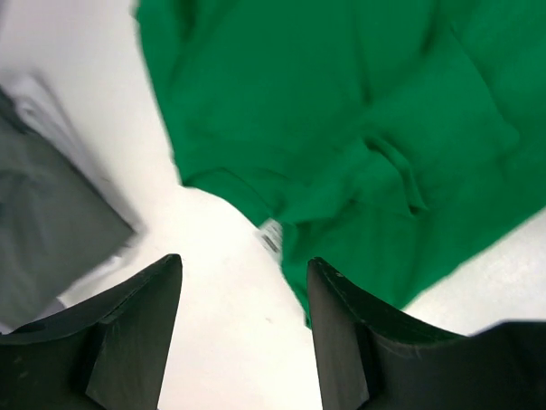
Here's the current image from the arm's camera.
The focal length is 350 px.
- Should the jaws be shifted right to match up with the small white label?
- Yes
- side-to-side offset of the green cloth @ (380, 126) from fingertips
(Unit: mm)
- Right 87mm
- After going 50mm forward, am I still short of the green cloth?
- Yes
